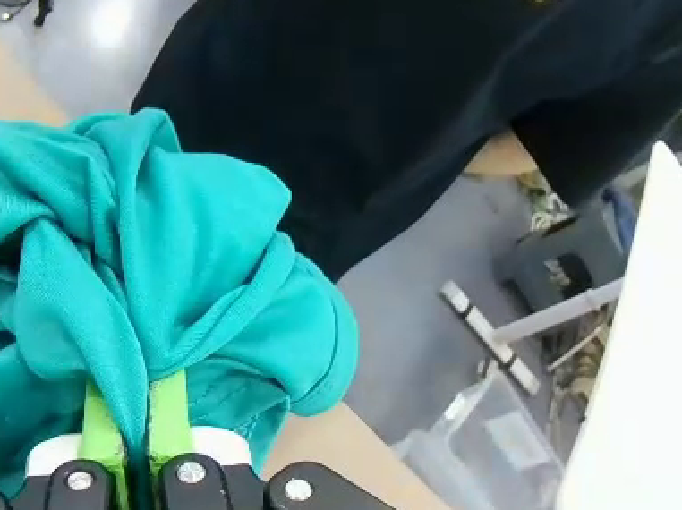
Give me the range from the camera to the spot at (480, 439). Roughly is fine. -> 190 cm
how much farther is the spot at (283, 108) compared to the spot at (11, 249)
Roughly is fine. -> 44 cm
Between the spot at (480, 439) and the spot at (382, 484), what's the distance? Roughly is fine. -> 138 cm
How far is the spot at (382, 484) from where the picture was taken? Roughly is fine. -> 62 cm
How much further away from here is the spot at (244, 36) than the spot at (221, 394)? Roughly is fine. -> 41 cm
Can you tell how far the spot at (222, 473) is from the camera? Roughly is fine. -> 10 cm
